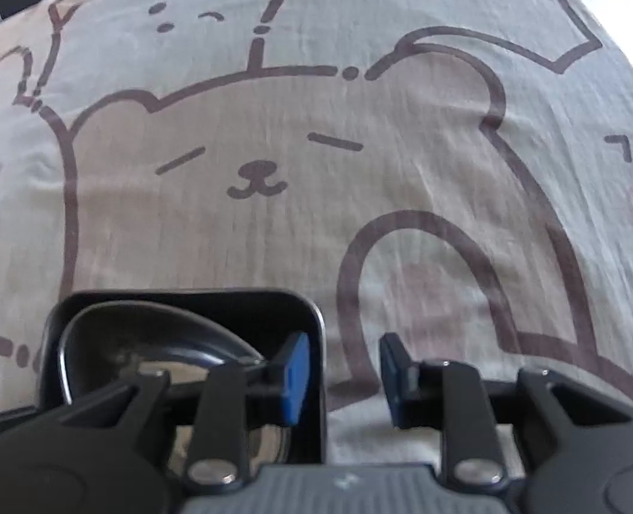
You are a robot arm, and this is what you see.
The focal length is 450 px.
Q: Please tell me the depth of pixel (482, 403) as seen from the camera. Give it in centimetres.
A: 7.7
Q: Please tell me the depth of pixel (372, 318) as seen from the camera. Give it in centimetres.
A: 22.1
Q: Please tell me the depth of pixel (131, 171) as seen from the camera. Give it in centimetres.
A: 27.9
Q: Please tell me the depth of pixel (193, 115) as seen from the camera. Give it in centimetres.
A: 29.4
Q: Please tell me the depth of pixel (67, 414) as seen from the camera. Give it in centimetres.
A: 6.8
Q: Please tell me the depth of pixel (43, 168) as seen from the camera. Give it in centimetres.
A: 29.3
